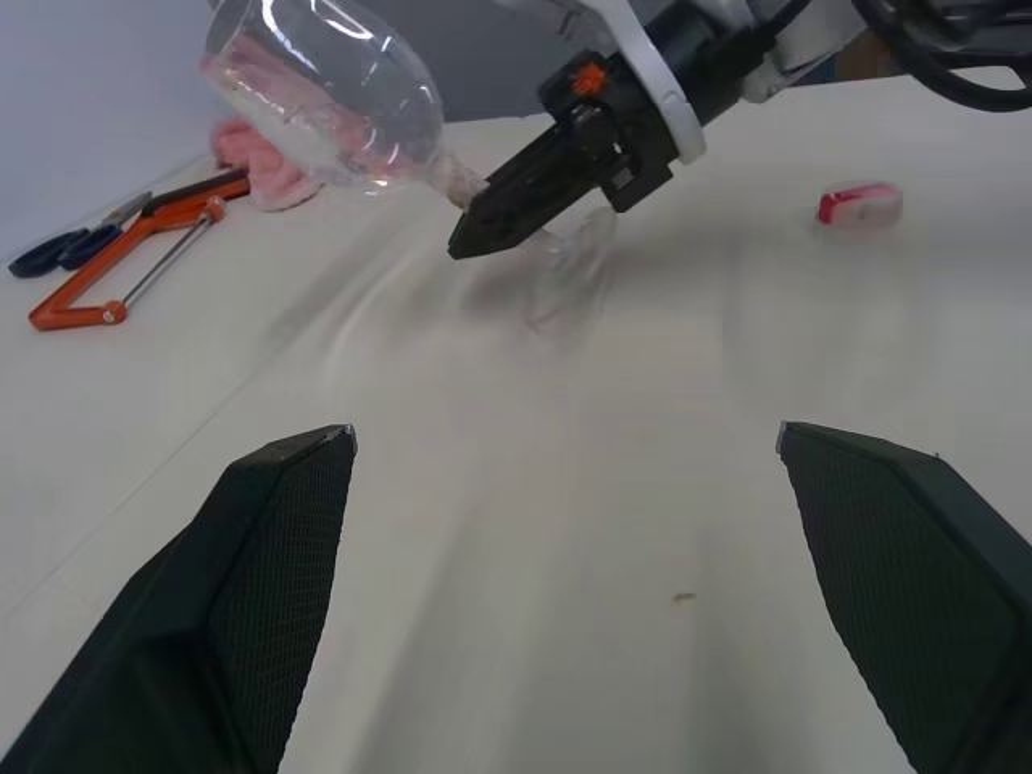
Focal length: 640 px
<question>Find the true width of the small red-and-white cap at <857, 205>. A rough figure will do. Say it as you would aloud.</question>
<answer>two centimetres</answer>
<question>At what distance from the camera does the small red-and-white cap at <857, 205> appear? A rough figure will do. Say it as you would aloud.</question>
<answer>thirty-three centimetres</answer>
